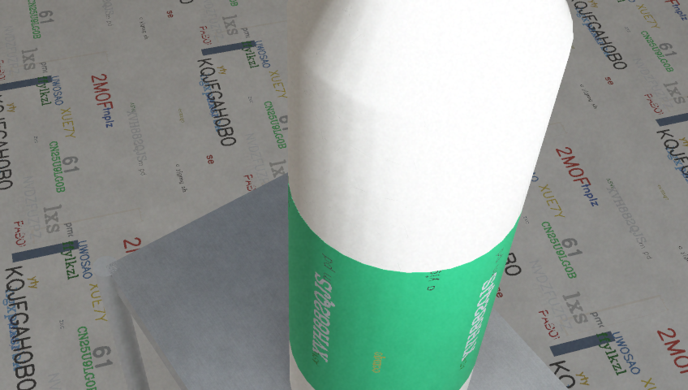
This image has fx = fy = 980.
### is the spot at (532, 193) further away than 310 cm from cam
no

### So which is further, the spot at (341, 74) or the spot at (627, 339)?
the spot at (627, 339)

### How far back from the lens is the spot at (200, 266)?
approximately 51.8 cm

### Which one is closer up, the spot at (268, 361) or the spot at (497, 263)?
the spot at (497, 263)

### What distance is the spot at (85, 83) from the camera at?
approximately 134.5 cm

### What's the 3D distance the spot at (341, 74) to the spot at (627, 339)?
approximately 93.6 cm

